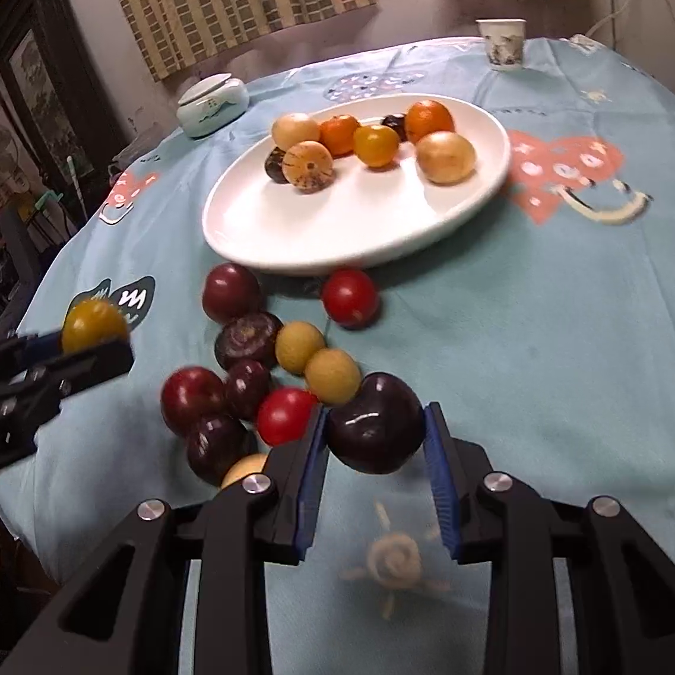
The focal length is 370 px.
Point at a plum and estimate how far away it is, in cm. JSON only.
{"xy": [375, 430], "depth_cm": 10.5}
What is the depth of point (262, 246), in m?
0.267
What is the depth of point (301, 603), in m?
0.121
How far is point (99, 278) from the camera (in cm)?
32.8
